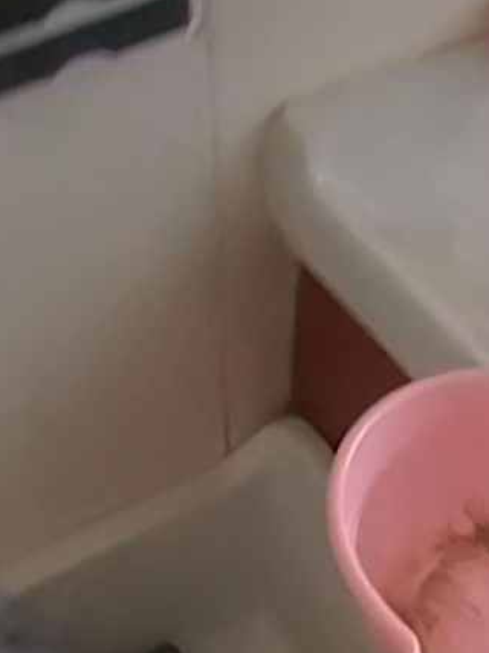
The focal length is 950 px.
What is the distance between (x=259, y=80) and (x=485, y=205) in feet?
0.581

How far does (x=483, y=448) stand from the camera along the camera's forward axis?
0.476 metres

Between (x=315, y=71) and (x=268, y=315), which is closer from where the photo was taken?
(x=315, y=71)

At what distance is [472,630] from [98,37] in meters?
0.326

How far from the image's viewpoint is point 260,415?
0.866m

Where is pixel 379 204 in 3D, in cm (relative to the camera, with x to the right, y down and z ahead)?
(9.1, -8.2, 65.0)

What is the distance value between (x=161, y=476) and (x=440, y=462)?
44.0 cm

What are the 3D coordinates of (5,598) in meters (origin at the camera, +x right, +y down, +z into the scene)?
(-0.207, 0.235, 0.812)

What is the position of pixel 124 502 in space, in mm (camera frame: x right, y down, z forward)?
(-111, 163, 875)

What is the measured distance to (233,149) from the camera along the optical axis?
0.656 metres

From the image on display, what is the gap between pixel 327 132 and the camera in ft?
2.091

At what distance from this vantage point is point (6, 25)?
422mm

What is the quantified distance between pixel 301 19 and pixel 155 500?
461 mm

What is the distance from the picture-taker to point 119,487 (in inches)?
34.31

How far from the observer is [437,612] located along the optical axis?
44.8 cm

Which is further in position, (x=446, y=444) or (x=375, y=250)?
(x=375, y=250)

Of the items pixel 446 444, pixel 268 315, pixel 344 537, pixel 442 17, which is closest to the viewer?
pixel 344 537

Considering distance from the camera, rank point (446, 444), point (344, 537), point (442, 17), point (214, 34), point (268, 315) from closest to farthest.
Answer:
point (344, 537)
point (446, 444)
point (214, 34)
point (442, 17)
point (268, 315)

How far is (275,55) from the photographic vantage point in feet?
2.007

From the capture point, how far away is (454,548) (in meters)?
0.478

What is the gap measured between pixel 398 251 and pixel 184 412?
0.310m

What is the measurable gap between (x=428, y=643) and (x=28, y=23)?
333 mm

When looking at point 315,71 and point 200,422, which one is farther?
point 200,422
